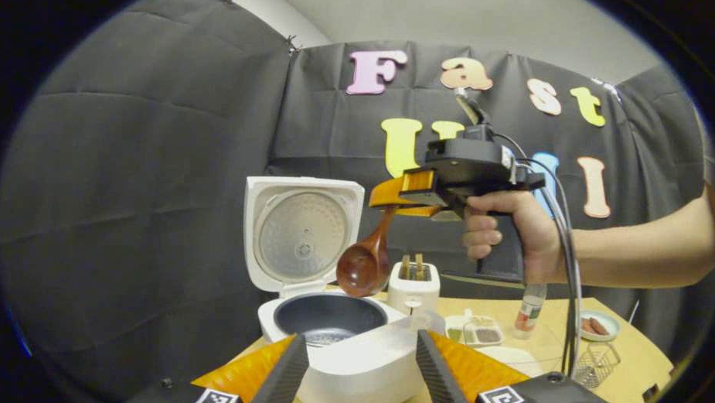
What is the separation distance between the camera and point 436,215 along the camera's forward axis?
28.4cm

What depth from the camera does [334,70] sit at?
1098 millimetres

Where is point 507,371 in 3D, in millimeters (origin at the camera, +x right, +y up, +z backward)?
(68, -83, -69)

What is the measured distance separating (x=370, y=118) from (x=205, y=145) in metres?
0.695

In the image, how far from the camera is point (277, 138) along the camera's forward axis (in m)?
1.109

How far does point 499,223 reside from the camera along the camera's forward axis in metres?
0.214

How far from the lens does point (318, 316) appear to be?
18.46 inches

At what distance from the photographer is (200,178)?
0.781 metres

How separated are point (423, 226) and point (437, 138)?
0.427 meters

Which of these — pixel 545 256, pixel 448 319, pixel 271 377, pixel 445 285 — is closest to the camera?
pixel 271 377

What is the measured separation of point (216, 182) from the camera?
0.844m

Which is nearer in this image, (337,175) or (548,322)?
(548,322)

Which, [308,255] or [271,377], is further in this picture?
[308,255]

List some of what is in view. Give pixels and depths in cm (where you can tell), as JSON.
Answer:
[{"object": "white toaster", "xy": [413, 285], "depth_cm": 57.0}, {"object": "dark inner pot", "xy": [328, 317], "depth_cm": 47.8}, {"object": "brown wooden spoon", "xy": [365, 264]}, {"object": "white rice cooker", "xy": [349, 370], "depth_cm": 21.3}, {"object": "bottle", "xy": [529, 312], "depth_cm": 49.0}, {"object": "clear glass", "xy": [593, 364]}]

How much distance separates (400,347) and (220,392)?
0.269 metres

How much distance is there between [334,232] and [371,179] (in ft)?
1.734

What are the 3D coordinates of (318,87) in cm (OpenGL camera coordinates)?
(-18.9, 64.8, -110.1)

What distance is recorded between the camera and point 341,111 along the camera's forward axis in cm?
106.9
